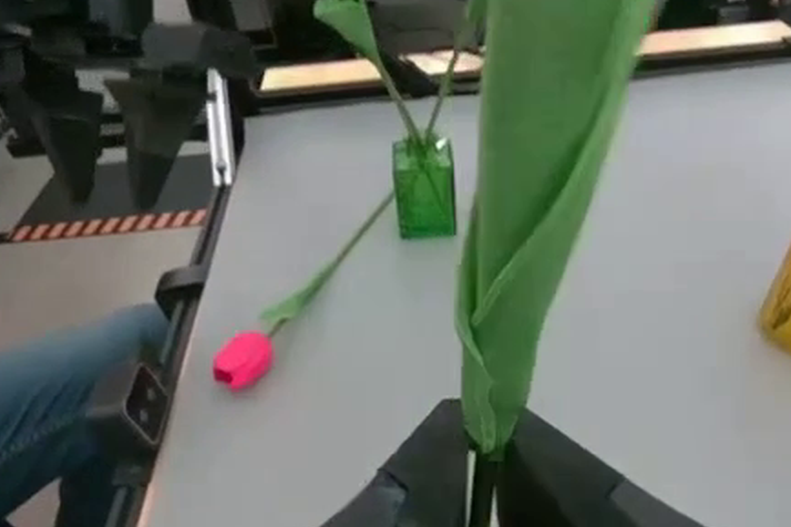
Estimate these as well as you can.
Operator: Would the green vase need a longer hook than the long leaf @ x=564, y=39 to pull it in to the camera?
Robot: Yes.
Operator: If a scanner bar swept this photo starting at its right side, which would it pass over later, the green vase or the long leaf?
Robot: The green vase.
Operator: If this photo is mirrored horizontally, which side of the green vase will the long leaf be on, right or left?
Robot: Left.
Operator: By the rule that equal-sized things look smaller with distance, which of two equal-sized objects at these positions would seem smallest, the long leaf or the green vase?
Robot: The green vase.
